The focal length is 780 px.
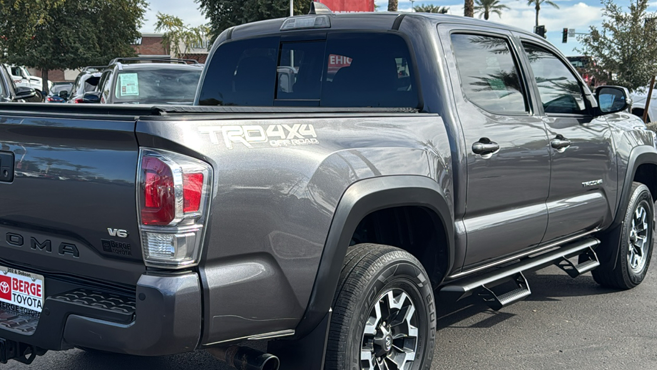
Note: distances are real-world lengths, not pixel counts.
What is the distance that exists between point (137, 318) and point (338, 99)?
2116mm

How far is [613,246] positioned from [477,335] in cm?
162

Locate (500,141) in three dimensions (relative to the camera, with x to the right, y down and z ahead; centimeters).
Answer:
(96, -24, 445)

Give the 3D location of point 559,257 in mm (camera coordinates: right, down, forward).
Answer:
(1551, 490, 5364)

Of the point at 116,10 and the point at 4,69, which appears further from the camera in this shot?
the point at 116,10

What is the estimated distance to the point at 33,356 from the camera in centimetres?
346

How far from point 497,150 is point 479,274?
2.51 feet

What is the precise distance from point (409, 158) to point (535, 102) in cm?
166

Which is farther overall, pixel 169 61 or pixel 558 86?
pixel 169 61

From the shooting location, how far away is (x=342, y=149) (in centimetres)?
336

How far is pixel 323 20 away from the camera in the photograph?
14.8 ft

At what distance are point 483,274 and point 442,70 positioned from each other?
50.3 inches

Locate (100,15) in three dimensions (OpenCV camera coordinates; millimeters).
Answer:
(-11104, -8270, 37202)

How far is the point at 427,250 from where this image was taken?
414 centimetres

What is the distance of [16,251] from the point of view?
3221 millimetres

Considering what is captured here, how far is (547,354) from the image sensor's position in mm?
4825

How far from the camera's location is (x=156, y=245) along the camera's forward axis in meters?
2.73

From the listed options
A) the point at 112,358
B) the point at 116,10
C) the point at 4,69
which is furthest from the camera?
the point at 116,10

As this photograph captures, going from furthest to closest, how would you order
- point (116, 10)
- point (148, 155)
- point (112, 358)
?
point (116, 10)
point (112, 358)
point (148, 155)

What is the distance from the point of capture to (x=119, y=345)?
2794 mm

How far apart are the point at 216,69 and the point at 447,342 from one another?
2301 millimetres

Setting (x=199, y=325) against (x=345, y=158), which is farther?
(x=345, y=158)

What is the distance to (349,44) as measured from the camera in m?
4.45
